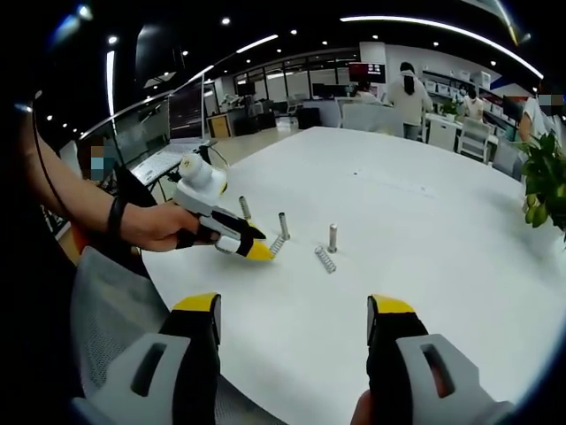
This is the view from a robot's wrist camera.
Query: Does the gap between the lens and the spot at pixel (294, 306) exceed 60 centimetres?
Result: No.
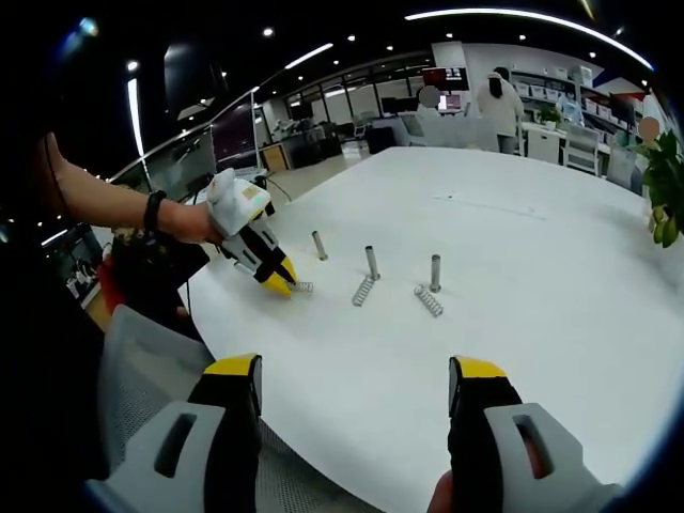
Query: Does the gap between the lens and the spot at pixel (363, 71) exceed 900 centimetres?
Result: No.
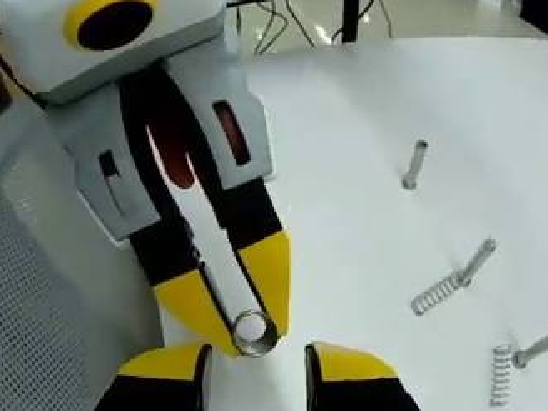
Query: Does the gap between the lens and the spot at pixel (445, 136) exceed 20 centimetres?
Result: Yes.
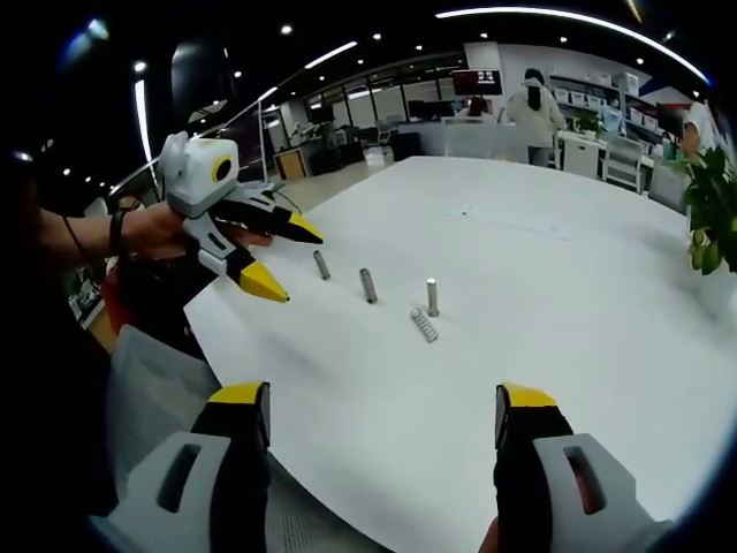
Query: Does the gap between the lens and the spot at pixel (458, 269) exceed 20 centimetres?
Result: Yes.
